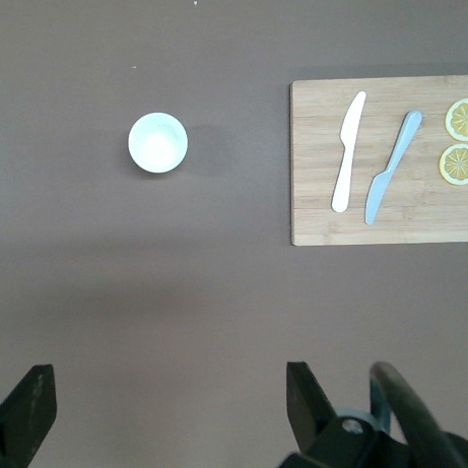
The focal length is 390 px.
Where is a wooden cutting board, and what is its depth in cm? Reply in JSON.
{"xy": [424, 209], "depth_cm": 57.6}
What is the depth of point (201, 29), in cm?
57.1
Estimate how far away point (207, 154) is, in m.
0.588
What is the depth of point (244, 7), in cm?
56.7
